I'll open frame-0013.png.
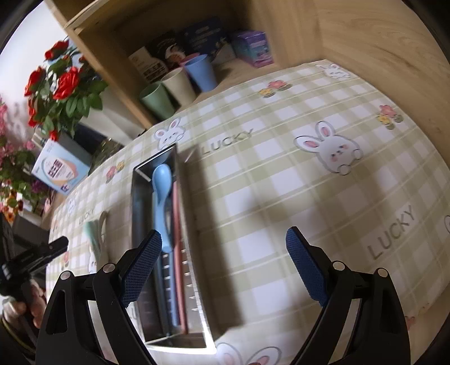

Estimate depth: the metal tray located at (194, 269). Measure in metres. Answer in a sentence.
Measured from the camera, the metal tray located at (194, 269) is 0.157 meters away.
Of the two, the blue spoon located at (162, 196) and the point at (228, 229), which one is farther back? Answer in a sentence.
In terms of distance to the camera, between the blue spoon located at (162, 196) and the point at (228, 229) the larger belongs to the blue spoon located at (162, 196).
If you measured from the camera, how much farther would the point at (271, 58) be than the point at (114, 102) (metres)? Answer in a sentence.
Taking the point at (114, 102) as the reference, the point at (271, 58) is farther away by 0.064 meters.
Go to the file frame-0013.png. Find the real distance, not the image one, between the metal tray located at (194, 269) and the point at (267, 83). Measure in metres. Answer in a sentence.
A string stretched from the metal tray located at (194, 269) to the point at (267, 83) would measure 0.388 meters.
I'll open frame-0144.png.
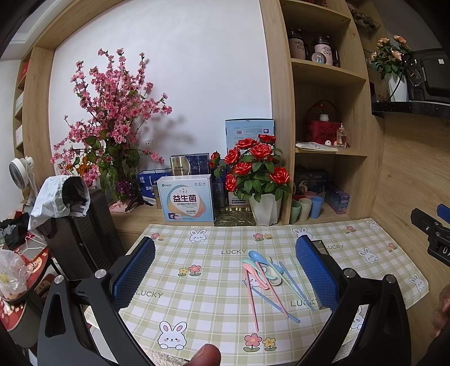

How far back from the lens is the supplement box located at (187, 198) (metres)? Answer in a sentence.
In this image, the depth of the supplement box located at (187, 198) is roughly 0.846 meters.
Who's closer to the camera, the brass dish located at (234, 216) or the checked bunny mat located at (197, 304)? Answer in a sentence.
Depth-wise, of the brass dish located at (234, 216) and the checked bunny mat located at (197, 304), the nearer is the checked bunny mat.
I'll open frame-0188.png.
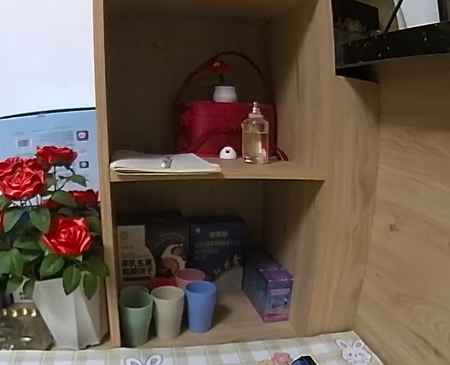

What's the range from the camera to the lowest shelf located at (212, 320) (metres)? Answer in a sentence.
Seen from the camera, the lowest shelf located at (212, 320) lies at a depth of 0.877 meters.
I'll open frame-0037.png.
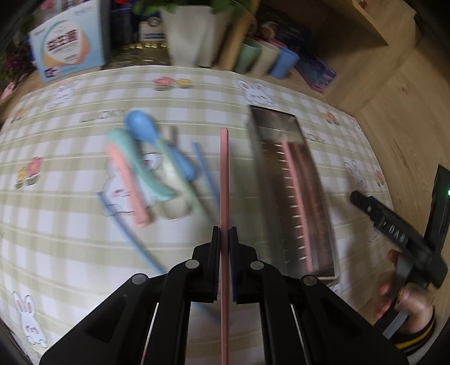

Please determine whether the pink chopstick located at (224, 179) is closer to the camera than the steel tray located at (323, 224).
Yes.
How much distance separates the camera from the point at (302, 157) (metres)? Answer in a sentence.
From the lens, the point at (302, 157) is about 0.261 meters away.
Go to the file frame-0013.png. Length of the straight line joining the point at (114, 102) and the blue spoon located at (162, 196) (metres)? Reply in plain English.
Straight-line distance, the point at (114, 102) to the blue spoon located at (162, 196): 0.314 meters.
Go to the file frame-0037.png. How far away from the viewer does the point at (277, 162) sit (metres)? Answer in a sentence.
From the lens, the point at (277, 162) is about 0.272 meters away.
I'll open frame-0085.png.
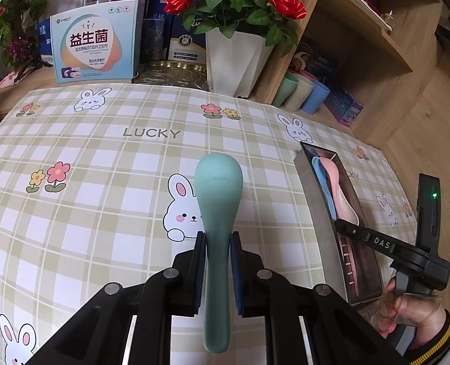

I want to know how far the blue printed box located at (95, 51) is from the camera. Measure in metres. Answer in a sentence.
The blue printed box located at (95, 51) has a depth from the camera of 0.337 meters.
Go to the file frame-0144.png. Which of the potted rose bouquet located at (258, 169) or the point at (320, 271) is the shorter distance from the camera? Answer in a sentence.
Between the potted rose bouquet located at (258, 169) and the point at (320, 271), the one closer to the camera is the point at (320, 271).
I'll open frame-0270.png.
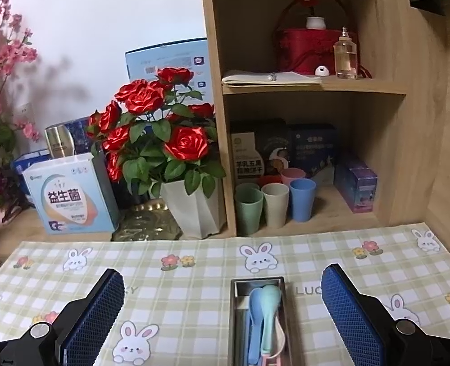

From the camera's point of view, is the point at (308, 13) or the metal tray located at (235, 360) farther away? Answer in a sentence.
Comparing the point at (308, 13) and the metal tray located at (235, 360), the more distant object is the point at (308, 13).
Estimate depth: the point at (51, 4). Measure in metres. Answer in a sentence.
The camera is separated from the point at (51, 4) by 0.722 meters.
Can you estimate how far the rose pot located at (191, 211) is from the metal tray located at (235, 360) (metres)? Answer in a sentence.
Taking depth into account, the metal tray located at (235, 360) and the rose pot located at (191, 211) are 0.370 meters apart.
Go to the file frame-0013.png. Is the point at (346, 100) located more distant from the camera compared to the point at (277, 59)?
No.
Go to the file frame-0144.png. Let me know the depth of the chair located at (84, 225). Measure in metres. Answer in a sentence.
The photo places the chair located at (84, 225) at a depth of 0.575 meters.
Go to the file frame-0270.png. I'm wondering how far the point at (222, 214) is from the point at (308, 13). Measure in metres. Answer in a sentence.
The vector from the point at (308, 13) to the point at (222, 214) has a length of 0.629 meters.
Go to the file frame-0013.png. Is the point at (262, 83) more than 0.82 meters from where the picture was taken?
No.
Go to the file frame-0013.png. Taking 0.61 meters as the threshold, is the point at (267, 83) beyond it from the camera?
No.
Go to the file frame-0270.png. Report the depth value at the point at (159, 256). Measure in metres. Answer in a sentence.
The range from the camera to the point at (159, 256) is 0.625 meters.
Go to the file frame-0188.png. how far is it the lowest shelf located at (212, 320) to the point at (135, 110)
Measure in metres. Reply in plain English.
Straight-line distance, the lowest shelf located at (212, 320) to the point at (135, 110): 0.552 meters.
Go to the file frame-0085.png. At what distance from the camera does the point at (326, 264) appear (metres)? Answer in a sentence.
The scene depth at the point at (326, 264) is 0.219 meters.
